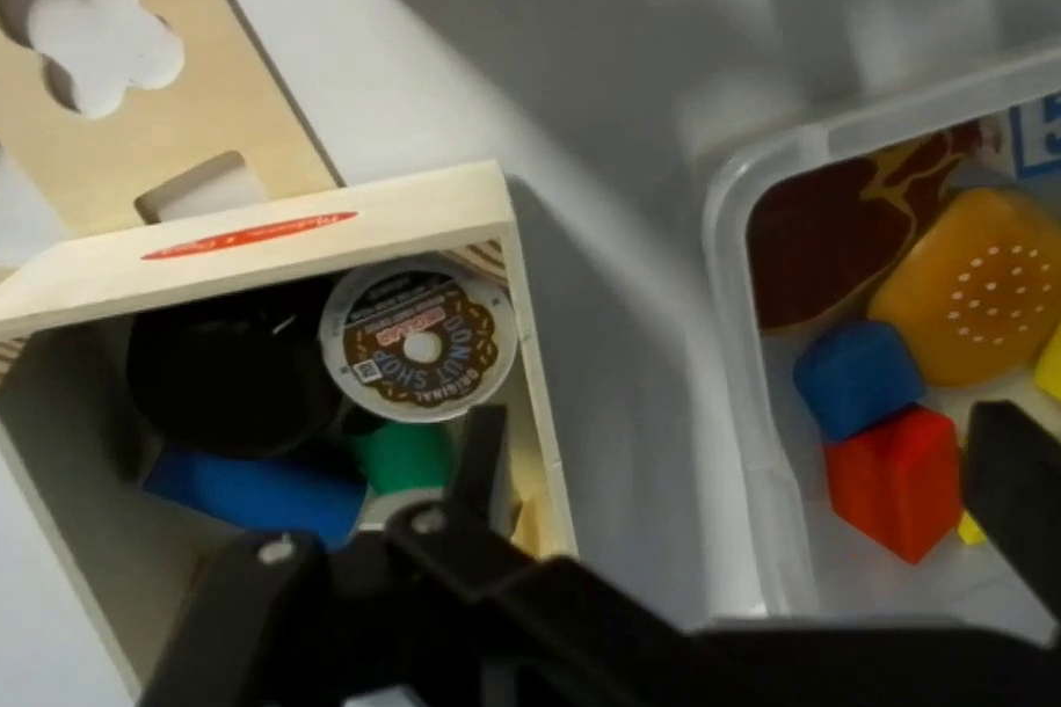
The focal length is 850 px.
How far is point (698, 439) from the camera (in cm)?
30.8
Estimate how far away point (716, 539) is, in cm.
32.7
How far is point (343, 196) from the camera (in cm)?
24.2
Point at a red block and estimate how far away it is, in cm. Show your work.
Position in the image: (895, 465)
Edge pixels: (874, 427), (932, 547)
Apparent size = √((932 - 874)² + (547 - 427)²) = 133 px
Physical size ≈ 4.5 cm
Distance = focal length × physical size / apparent size = 850 × 4.5 / 133 = 28.8 cm
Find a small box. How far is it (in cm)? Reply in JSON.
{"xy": [132, 544], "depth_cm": 25.0}
